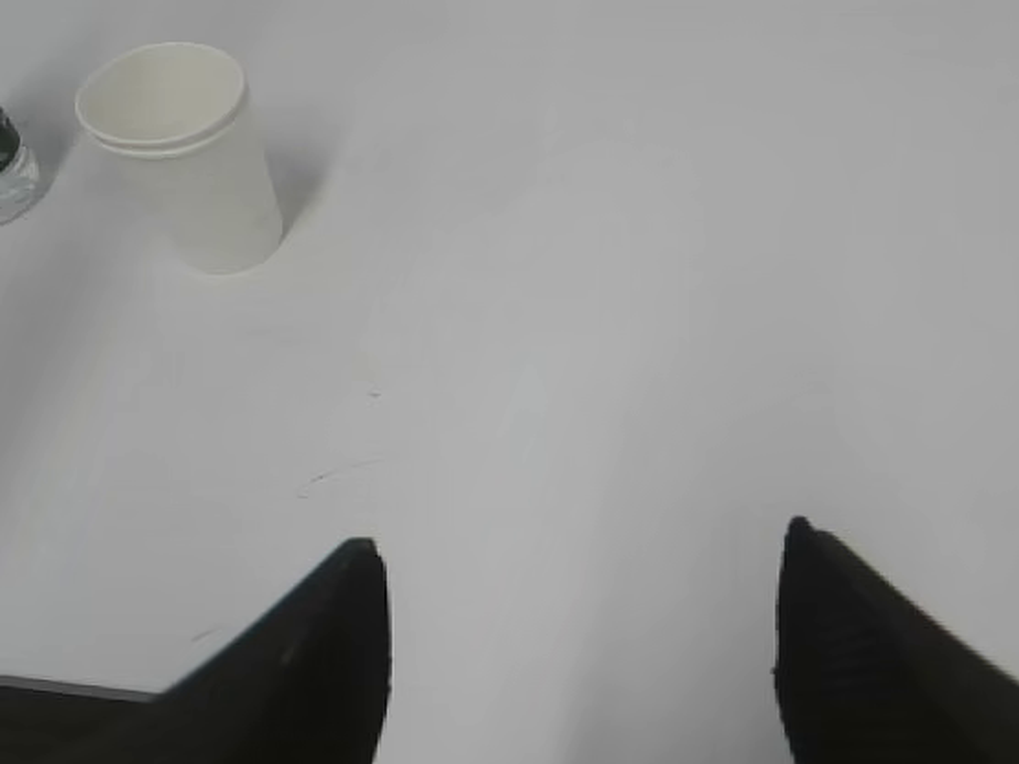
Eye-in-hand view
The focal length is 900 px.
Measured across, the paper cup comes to 6.0 centimetres.
